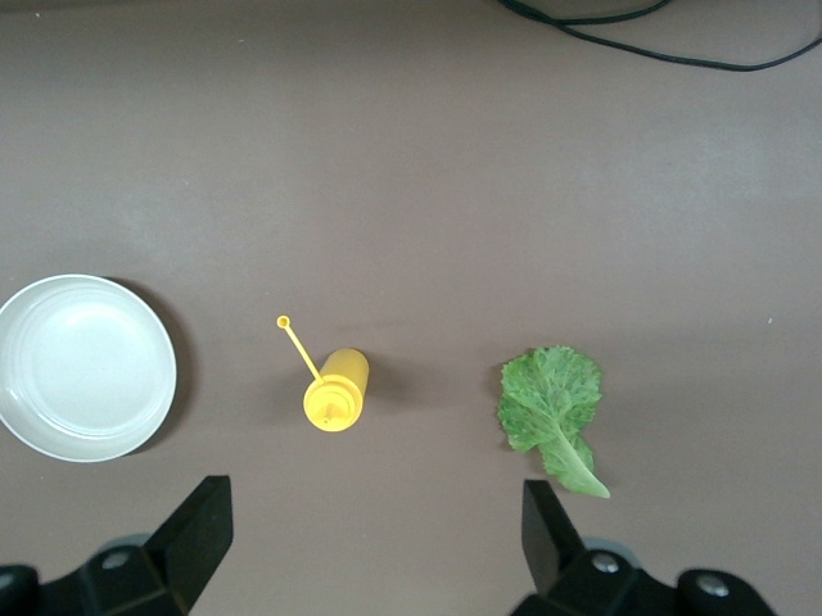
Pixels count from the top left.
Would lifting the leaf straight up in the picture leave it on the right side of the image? Yes
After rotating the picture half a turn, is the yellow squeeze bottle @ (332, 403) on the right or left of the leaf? Right
